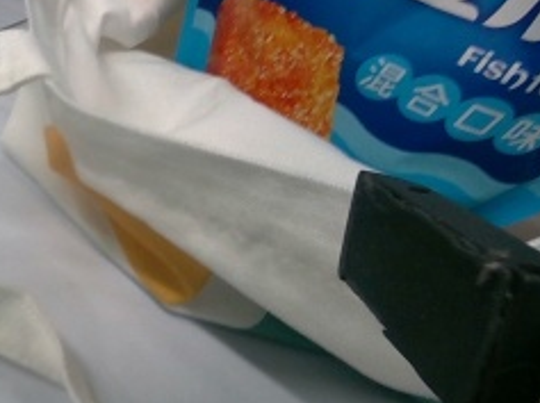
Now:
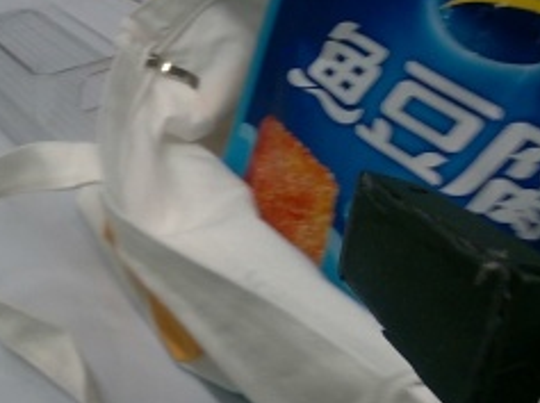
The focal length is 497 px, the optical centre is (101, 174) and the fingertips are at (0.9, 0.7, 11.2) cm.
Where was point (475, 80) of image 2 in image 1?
out of view
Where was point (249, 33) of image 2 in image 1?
out of view
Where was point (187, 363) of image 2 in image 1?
[182, 305]
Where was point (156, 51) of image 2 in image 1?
out of view
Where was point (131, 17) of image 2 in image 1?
out of view
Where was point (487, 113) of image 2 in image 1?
out of view
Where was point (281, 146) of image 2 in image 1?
[257, 20]
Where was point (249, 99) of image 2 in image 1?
out of view
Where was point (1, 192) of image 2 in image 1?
out of view
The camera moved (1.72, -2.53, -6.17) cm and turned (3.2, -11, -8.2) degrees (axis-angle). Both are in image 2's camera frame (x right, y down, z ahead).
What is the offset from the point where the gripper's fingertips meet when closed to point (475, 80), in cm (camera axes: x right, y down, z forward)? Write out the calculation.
Same point in image 1: out of view, so can't triangulate
Depth by eye ≈ 17.7 cm
Right of the camera ≈ 13.5 cm
Down from the camera ≈ -3.4 cm
From the fingertips = (right, down, depth) - fingertips = (13.5, -3.4, 17.7) - (0.9, 0.7, 11.2) = (12.6, -4.1, 6.5) cm
Between the fingers? no
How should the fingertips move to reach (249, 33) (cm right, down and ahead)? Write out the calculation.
Same point in image 1: out of view, so can't triangulate
Depth by eye ≈ 31.5 cm
Right of the camera = (x - centre x) · depth / focal length = (249 - 101) · 31.5 / 497 = 9.4 cm
Down from the camera = (y - centre y) · depth / focal length = (33 - 174) · 31.5 / 497 = -8.9 cm
From the fingertips = (right, down, depth) - fingertips = (9.4, -8.9, 31.5) - (0.9, 0.7, 11.2) = (8.5, -9.6, 20.3) cm
Between the fingers? no
